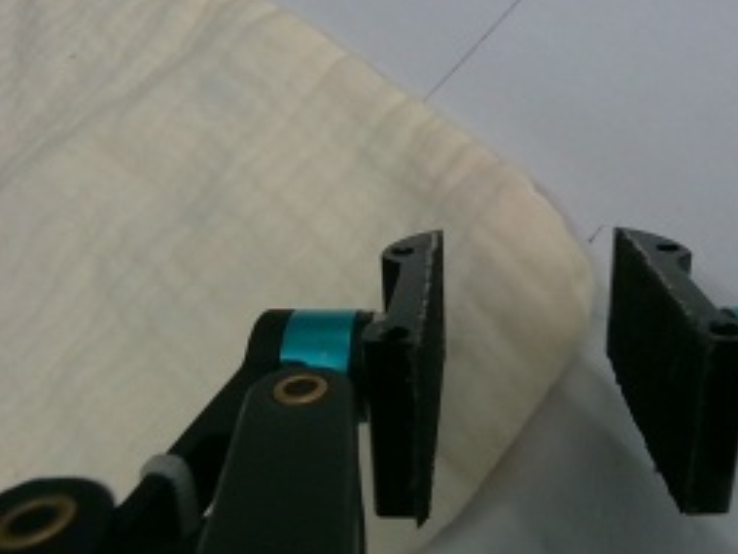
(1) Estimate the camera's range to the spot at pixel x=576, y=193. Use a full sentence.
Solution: From where the picture was taken, the spot at pixel x=576, y=193 is about 12.4 centimetres away.
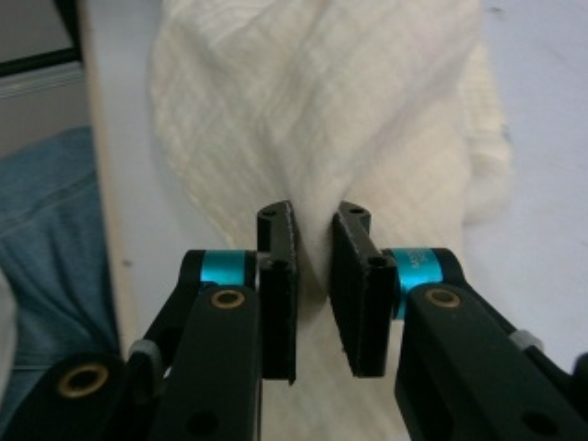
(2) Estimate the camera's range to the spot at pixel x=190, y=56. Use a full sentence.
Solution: From where the picture was taken, the spot at pixel x=190, y=56 is about 18.5 centimetres away.
